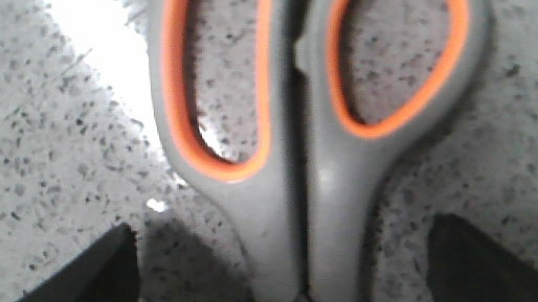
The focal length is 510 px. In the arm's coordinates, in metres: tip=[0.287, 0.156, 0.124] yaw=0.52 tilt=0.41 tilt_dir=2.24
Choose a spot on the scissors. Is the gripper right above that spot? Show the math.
Scissors: pixel (297, 214)
Going straight down, the gripper lands at: (291, 257)
Error right in the image ≈ 0.001 m
Error up in the image ≈ 0.010 m
Image right, in the arm's axes = (cos(yaw), sin(yaw)) = (cos(0.52), sin(0.52)) = (0.868, 0.497)
Image up, in the arm's axes = (-sin(yaw), cos(yaw)) = (-0.497, 0.868)
Move = error right × image right + error up × image up = 0.001 × (0.868, 0.497) + 0.010 × (-0.497, 0.868) = (-0.004, 0.009) m
Target = tip + move = (0.287, 0.156) + (-0.004, 0.009) = (0.283, 0.165) m
Length of the move = √((-0.004)² + 0.009²) = 0.010 m
Lined up (within 0.02 m)? 0.010 < 0.02, so yes
